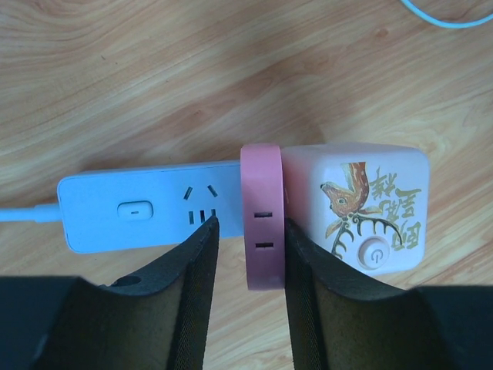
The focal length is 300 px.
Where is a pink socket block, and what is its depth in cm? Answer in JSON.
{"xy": [262, 223], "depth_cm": 11.7}
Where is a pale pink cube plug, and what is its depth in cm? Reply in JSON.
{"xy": [362, 208], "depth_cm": 12.4}
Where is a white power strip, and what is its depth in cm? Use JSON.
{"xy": [146, 210], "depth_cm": 16.3}
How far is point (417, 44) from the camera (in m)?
0.205
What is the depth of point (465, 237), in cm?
24.5
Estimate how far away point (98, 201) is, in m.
0.158
